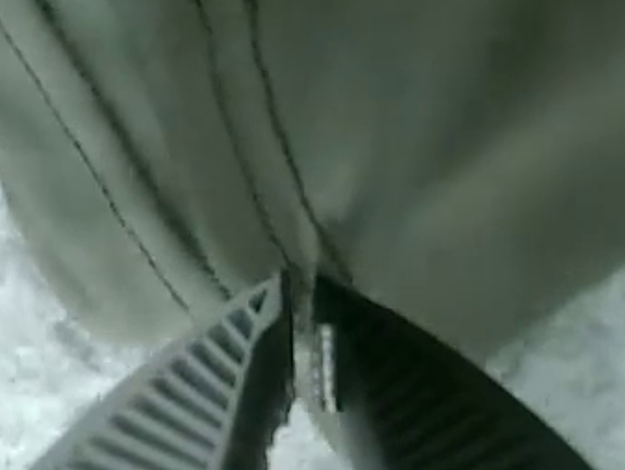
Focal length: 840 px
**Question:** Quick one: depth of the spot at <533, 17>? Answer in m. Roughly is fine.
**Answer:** 0.12 m.

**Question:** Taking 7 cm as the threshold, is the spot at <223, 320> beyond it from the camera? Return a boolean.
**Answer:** true

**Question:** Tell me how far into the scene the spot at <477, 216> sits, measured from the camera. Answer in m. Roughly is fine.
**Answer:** The camera is 0.14 m from the spot at <477, 216>.

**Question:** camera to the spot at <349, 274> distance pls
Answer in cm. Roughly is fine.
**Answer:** I'd say 15 cm.

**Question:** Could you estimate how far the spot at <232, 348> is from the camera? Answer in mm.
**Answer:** About 112 mm from the camera.

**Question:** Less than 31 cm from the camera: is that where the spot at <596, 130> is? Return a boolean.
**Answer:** true

